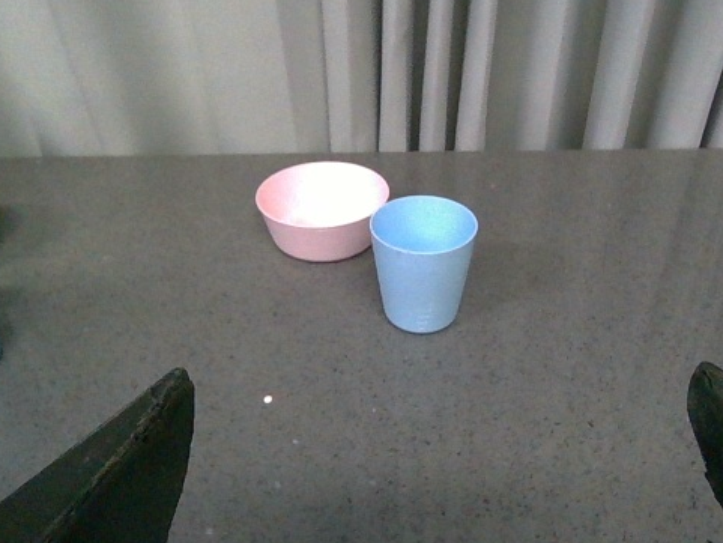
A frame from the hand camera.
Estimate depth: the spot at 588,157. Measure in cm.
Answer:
About 70.0 centimeters.
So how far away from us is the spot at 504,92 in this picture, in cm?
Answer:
Depth: 68.1 centimeters.
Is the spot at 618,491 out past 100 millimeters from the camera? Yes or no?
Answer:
Yes.
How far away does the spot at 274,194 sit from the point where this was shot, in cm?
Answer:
I'd estimate 56.6 centimeters.
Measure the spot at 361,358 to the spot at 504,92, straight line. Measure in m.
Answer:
~0.404 meters
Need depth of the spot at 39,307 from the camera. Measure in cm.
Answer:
Estimated at 49.3 centimeters.
